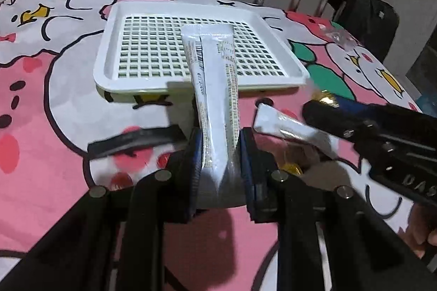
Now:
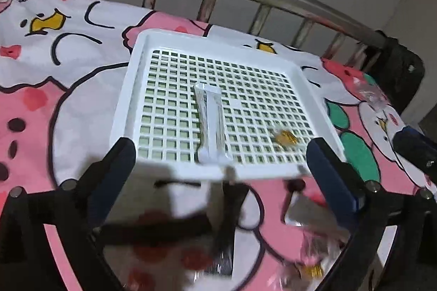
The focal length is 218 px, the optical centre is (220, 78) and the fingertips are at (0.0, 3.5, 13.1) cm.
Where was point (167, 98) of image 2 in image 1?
[139, 47]
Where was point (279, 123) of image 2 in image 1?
[242, 56]
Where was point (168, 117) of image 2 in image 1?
[141, 59]
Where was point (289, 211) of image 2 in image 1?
[257, 121]
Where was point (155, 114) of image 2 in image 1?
[130, 58]
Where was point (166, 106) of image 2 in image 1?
[139, 52]
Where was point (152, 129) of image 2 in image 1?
[128, 68]
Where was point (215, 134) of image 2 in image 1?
[183, 68]
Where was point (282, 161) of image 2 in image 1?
[246, 83]
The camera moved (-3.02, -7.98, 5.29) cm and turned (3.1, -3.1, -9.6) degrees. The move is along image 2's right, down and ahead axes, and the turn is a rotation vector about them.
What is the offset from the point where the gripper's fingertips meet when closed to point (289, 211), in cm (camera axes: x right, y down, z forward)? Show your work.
In image 1: (257, 121)
Lens distortion: too large to triangulate
Depth by eye ≈ 21.0 cm
Right of the camera ≈ 8.1 cm
Down from the camera ≈ 15.5 cm
From the fingertips = (right, down, depth) − fingertips = (8.1, 15.5, 21.0) − (0.0, 3.5, 13.1) = (8.1, 12.0, 7.9) cm
Between the fingers? no
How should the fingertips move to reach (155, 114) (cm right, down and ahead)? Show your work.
In image 1: (130, 58)
Lens distortion: too large to triangulate
Depth by eye ≈ 25.7 cm
Right of the camera ≈ -8.0 cm
Down from the camera ≈ 4.5 cm
From the fingertips = (right, down, depth) − fingertips = (-8.0, 4.5, 25.7) − (0.0, 3.5, 13.1) = (-8.0, 1.0, 12.6) cm
Between the fingers? no
